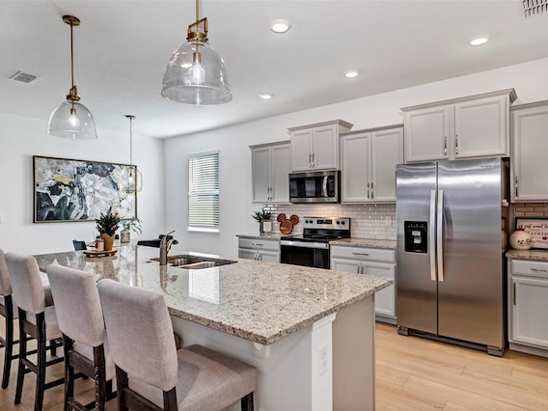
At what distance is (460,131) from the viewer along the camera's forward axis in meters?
3.43

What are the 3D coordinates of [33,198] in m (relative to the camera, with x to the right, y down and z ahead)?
(-3.79, -0.11, 5.48)

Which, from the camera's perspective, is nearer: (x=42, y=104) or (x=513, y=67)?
(x=513, y=67)

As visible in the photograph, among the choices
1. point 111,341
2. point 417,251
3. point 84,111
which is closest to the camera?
point 111,341

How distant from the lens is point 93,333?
5.18ft

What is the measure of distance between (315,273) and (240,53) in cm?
217

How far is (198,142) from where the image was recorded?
6719mm

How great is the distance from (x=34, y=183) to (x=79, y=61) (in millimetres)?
2995

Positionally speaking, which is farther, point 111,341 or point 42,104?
point 42,104

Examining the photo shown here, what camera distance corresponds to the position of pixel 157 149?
7.30 m

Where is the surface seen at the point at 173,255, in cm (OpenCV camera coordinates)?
(-88, 43, 305)

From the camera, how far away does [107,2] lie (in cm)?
244

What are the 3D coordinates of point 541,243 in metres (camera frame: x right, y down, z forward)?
(2.58, 0.37, 3.43)

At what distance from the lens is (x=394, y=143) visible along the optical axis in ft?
13.2

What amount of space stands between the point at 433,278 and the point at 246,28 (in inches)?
112

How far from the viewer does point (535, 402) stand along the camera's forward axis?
2.42 m

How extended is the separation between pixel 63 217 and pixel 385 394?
18.1 feet

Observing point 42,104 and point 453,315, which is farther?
point 42,104

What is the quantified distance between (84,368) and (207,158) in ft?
16.9

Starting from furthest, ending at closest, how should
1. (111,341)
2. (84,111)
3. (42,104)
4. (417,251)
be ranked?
(42,104) > (417,251) > (84,111) > (111,341)

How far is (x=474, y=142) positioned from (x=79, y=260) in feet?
12.1

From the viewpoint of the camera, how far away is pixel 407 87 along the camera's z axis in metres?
4.22

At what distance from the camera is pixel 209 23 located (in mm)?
2722
